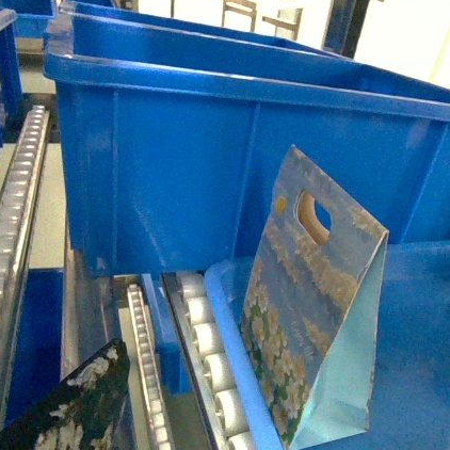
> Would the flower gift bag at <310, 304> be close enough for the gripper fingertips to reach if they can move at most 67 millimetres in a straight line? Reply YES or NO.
NO
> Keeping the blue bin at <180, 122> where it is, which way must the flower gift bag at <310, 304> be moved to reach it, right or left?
left
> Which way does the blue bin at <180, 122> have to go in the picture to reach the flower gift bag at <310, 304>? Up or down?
down
